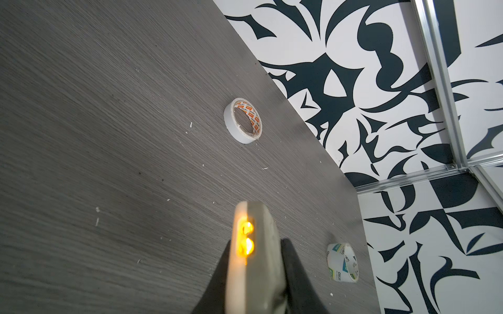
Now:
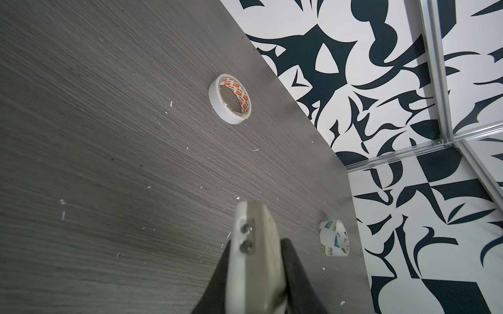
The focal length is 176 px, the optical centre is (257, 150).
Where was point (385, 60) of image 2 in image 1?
[392, 86]
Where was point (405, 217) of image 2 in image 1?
[419, 244]
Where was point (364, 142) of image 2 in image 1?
[373, 164]
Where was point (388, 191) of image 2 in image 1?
[400, 216]
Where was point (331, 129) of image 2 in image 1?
[339, 149]
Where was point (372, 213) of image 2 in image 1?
[383, 238]
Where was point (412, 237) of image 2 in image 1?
[428, 268]
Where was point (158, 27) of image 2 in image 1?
[183, 58]
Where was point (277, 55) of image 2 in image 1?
[287, 79]
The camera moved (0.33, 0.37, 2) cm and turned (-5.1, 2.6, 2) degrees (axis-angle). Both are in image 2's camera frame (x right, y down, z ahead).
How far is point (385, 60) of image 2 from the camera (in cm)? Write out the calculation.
In image 1: (392, 86)
Lens distortion: small, but non-square pixels can throw off triangulation
Depth by eye ≈ 57.2 cm
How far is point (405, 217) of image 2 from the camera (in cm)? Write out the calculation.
In image 1: (419, 244)
Lens distortion: small, but non-square pixels can throw off triangulation
Depth by eye ≈ 74.1 cm
